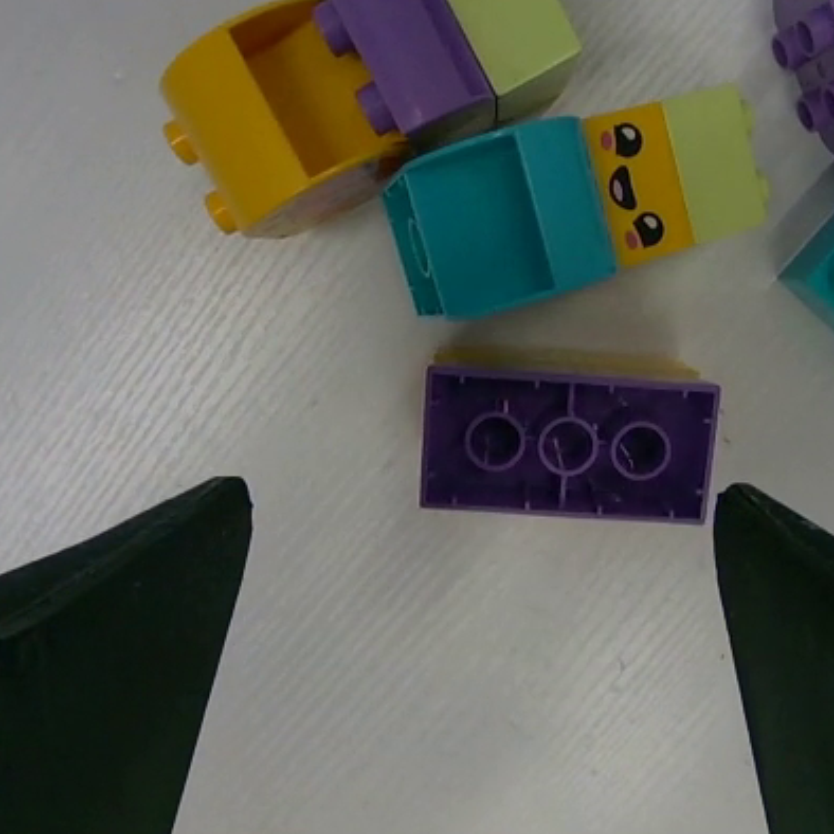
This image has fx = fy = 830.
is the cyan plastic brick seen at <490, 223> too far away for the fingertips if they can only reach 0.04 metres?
yes
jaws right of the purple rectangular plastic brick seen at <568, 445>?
no
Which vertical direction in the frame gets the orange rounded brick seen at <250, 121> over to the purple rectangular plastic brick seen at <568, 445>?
down
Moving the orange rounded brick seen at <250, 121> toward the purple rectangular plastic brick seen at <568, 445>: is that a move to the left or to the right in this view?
right
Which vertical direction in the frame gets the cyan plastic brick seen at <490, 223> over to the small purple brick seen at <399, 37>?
up
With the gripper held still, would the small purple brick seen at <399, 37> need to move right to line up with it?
yes
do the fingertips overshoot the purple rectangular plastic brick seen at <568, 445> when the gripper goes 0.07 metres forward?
yes
